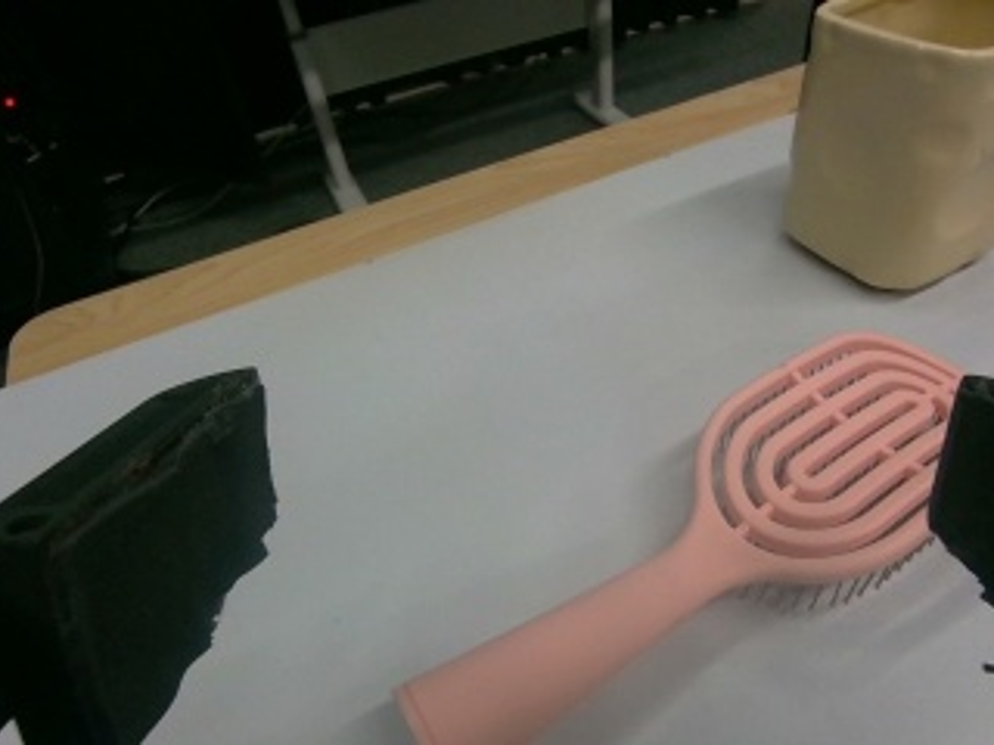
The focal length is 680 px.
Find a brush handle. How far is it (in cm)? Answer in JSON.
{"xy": [489, 699], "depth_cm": 16.7}
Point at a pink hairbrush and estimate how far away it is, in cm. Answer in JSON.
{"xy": [818, 448], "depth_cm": 21.5}
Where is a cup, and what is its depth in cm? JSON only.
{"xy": [936, 82], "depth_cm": 24.3}
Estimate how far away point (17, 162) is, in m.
1.153
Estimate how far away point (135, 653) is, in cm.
6.3
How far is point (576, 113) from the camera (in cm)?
193.0
